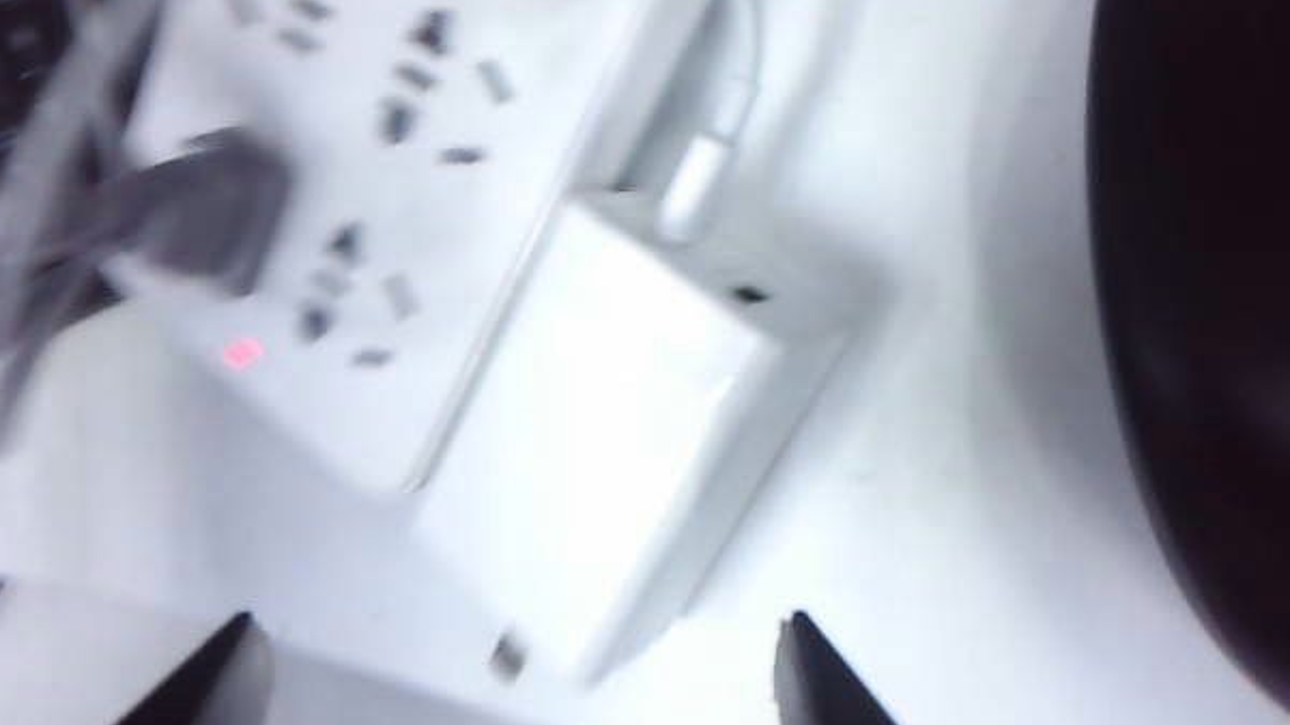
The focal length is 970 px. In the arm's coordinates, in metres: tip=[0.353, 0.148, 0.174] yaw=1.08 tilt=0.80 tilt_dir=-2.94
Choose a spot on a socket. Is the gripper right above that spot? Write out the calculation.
Socket: at (377, 166)
Going straight down, the gripper lands at: (836, 488)
Error right in the image ~ -0.071 m
Error up in the image ~ 0.054 m
Image right, in the arm's axes = (cos(yaw), sin(yaw)) = (cos(1.08), sin(1.08)) = (0.471, 0.882)
Image up, in the arm's axes = (-sin(yaw), cos(yaw)) = (-0.882, 0.471)
Move = error right * image right + error up * image up = -0.071 * (0.471, 0.882) + 0.054 * (-0.882, 0.471) = (-0.081, -0.037) m
Goal = tip + move = (0.353, 0.148) + (-0.081, -0.037) = (0.272, 0.111) m
Length of the move = sqrt((-0.081)**2 + (-0.037)**2) = 0.089 m
Lined up (within 0.02 m)? 0.089 >= 0.02, so no
